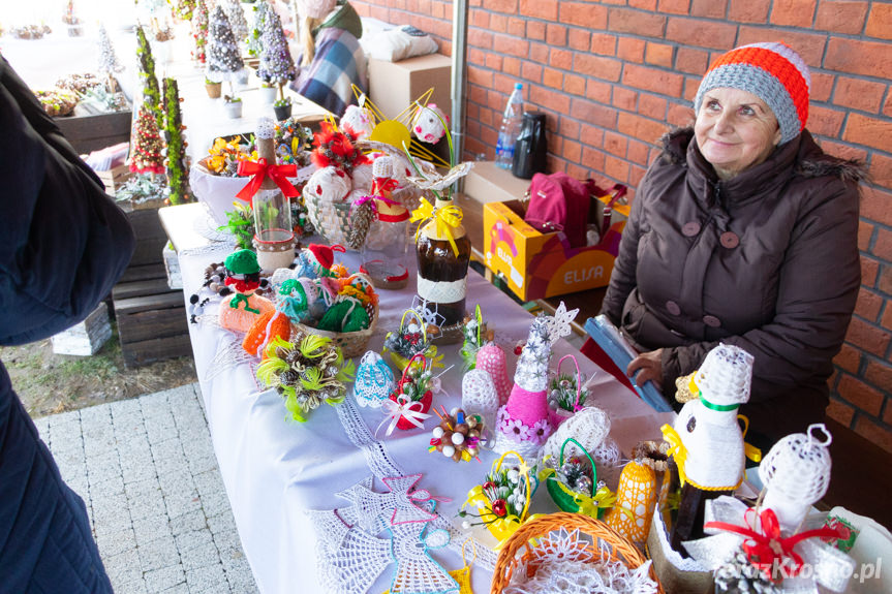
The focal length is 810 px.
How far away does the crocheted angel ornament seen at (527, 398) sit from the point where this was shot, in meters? 1.19 m
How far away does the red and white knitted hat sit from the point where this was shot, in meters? 1.46 m
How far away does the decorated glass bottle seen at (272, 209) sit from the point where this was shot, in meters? 1.65 m
